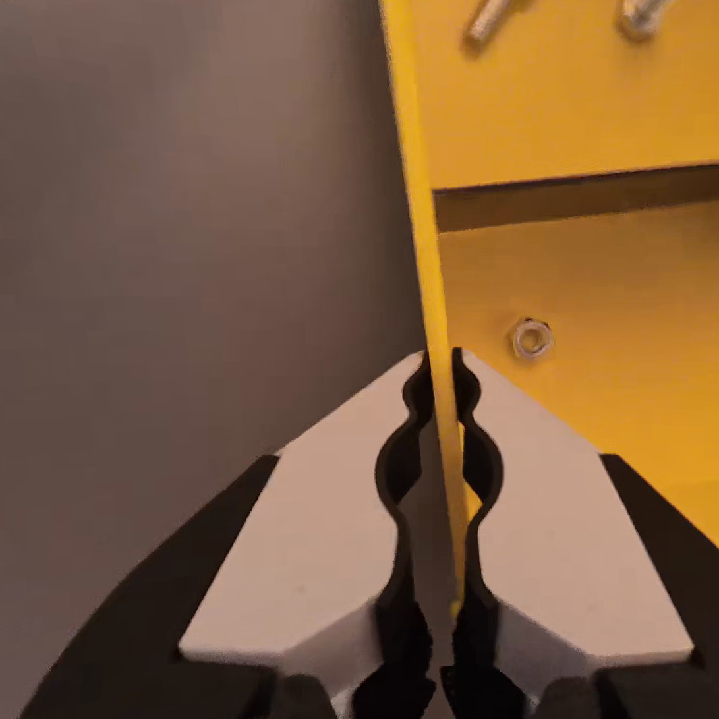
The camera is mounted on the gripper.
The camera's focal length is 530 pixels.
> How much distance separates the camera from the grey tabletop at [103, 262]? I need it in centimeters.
22.2 centimeters
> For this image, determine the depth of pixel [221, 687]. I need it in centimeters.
6.2 centimeters
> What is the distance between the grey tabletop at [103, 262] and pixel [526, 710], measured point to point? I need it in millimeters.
243 millimeters
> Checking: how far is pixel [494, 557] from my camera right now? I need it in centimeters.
7.2 centimeters
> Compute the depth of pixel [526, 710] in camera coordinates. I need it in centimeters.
19.9 centimeters
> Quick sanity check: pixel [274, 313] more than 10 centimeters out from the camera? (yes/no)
yes
